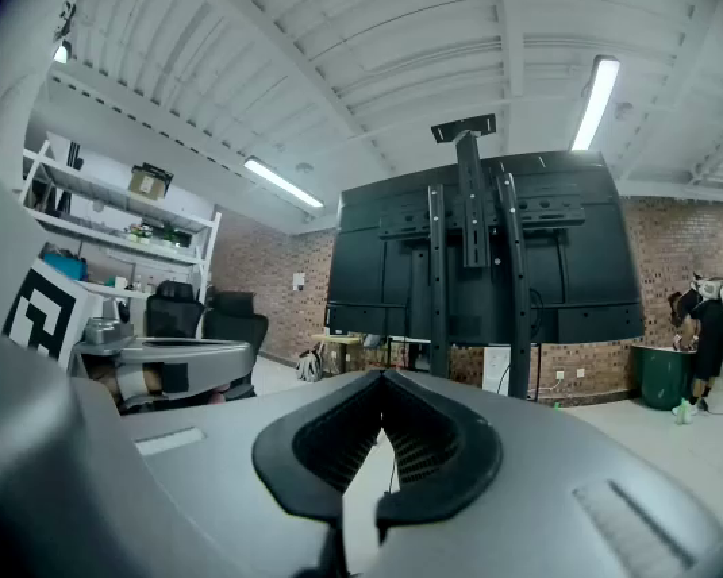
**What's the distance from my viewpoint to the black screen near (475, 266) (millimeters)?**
The black screen near (475, 266) sits about 505 millimeters away.

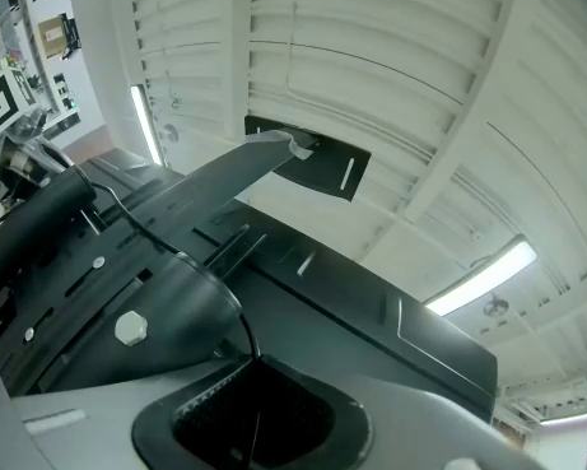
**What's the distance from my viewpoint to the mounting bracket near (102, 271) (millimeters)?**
The mounting bracket near (102, 271) sits about 103 millimeters away.

